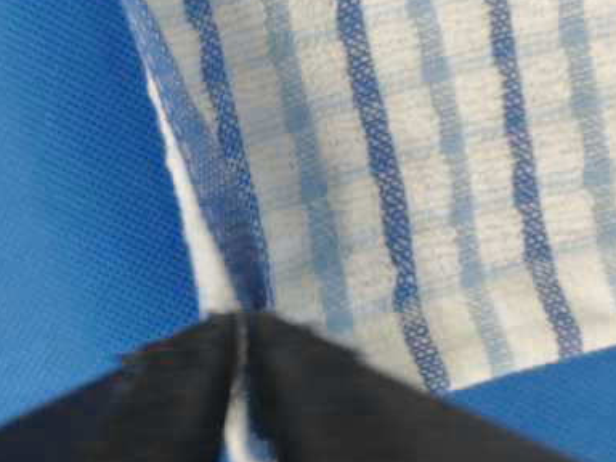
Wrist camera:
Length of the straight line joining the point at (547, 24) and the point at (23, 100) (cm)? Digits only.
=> 10.2
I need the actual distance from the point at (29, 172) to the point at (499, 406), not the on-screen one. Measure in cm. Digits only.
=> 10.4
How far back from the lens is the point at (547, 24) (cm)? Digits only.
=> 20.2
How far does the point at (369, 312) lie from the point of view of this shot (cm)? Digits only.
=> 20.0
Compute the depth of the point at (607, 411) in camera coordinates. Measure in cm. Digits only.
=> 20.7
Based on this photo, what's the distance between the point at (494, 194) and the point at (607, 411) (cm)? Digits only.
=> 4.9
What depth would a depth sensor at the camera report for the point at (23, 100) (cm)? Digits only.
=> 20.5
